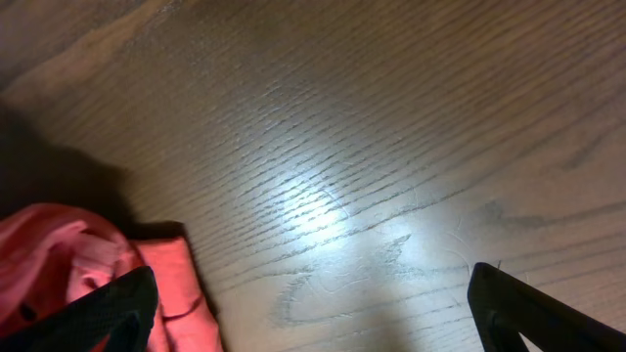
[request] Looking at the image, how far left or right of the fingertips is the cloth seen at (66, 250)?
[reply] 15.0 cm left
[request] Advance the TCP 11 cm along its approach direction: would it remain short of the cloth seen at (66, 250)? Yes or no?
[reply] No
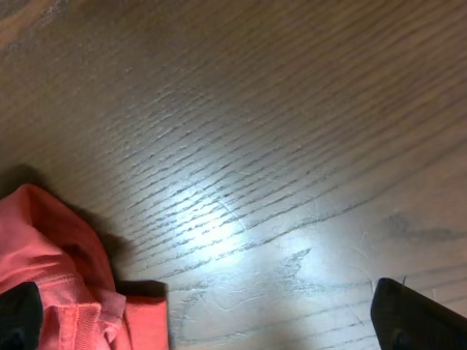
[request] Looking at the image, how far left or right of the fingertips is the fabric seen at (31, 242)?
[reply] 9.2 cm left
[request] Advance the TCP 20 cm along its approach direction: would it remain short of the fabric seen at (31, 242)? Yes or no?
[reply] No
